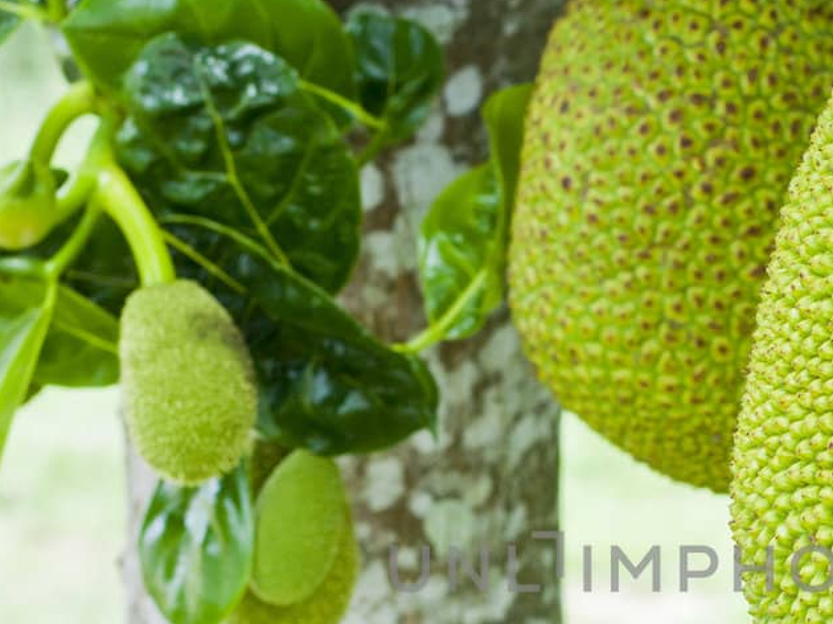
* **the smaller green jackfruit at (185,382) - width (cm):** 5.1
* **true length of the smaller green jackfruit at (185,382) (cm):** 7.8
